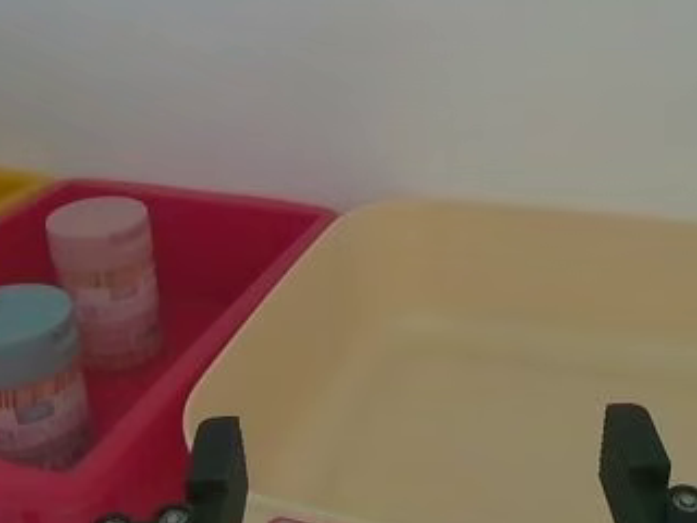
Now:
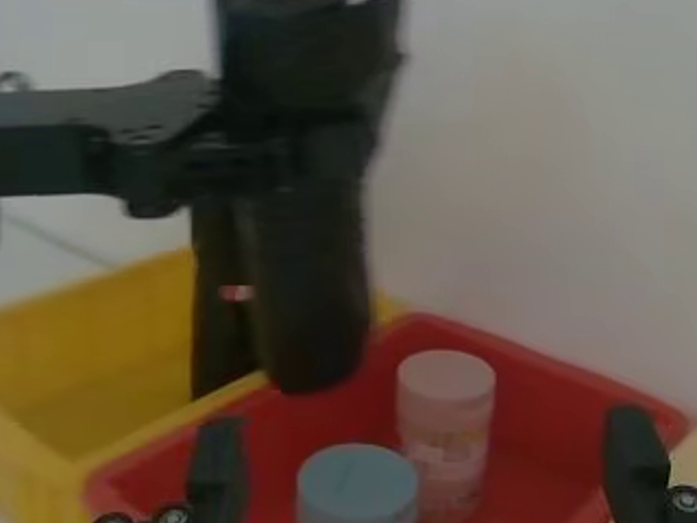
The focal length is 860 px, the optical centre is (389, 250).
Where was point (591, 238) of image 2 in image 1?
[216, 64]
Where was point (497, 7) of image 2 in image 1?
out of view
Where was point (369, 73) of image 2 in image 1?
moved
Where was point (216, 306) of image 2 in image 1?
out of view
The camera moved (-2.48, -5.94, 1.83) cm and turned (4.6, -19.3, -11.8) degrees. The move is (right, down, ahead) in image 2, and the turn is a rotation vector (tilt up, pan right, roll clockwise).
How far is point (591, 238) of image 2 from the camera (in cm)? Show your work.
Match in image 1: (216, 64)
Lens distortion: small
Corrected for the turn = (216, 64) rotated by (-4.6, 19.3, 11.8) degrees = (541, 135)
Disparity in y = 135 − 238 = -103 px
Pixels from centre = 135 − 250 = -115 px
Depth = (focal length × move down − pixels from centre × move ahead) / disparity = (860 × (-5.94) − (-115) × 1.83) / (-103) = (-5108.4 − (-210.45)) / (-103) = -4897.95 / (-103) = 47.6 cm
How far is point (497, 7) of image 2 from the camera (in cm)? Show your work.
Match in image 1: out of view, so can't triangulate
Estimated depth ≈ 46.6 cm
